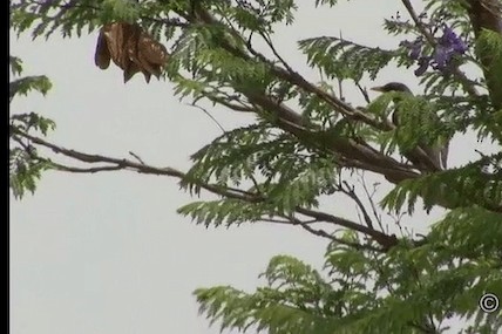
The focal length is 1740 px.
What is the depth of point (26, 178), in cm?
337.1
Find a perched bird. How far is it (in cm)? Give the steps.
Pixel: (422, 149)
Endpoints: (386, 83), (436, 168)
Apparent size = √((436 - 386)² + (168 - 83)²) = 99 px
Real size ≈ 18.9 cm
Distance = focal length × real size / apparent size = 1740 × 18.9 / 99 = 332.2 cm
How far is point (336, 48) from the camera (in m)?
3.143
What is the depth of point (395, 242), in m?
3.488
